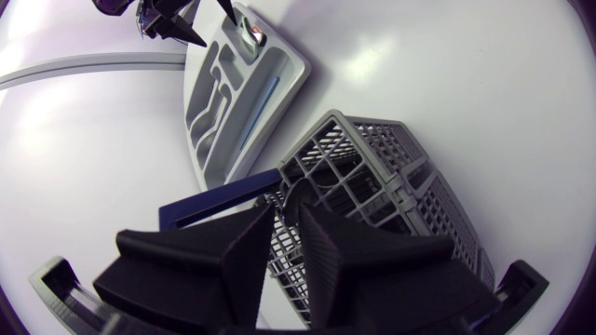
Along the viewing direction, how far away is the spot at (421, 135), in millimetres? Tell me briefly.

The camera depth at the spot at (421, 135) is 177 millimetres.

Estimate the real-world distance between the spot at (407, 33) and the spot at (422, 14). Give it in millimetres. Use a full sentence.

The direct distance between the spot at (407, 33) and the spot at (422, 14) works out to 30 millimetres.

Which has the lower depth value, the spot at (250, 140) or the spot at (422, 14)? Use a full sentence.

When the spot at (250, 140) and the spot at (422, 14) are compared by distance to the camera, the closer is the spot at (422, 14).

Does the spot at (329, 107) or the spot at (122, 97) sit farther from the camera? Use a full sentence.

Measured from the camera, the farther of the spot at (329, 107) and the spot at (122, 97) is the spot at (122, 97).

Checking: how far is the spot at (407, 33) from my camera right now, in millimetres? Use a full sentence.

From where the picture was taken, the spot at (407, 33) is about 168 millimetres away.

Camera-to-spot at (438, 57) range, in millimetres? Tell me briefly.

The spot at (438, 57) is at a depth of 150 millimetres.

